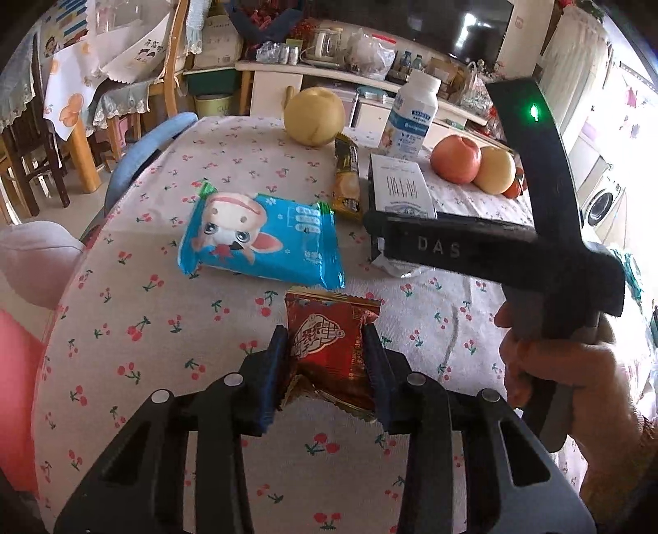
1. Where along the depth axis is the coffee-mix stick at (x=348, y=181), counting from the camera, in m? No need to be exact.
0.23 metres
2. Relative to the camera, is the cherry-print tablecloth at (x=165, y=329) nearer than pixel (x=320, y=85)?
Yep
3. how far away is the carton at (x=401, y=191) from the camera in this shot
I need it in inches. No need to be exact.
8 inches
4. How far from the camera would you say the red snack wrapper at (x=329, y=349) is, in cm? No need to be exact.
10 centimetres
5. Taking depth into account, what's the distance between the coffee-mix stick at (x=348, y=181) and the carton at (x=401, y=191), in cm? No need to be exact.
5 centimetres
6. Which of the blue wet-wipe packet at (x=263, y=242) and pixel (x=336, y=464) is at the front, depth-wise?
Pixel (x=336, y=464)
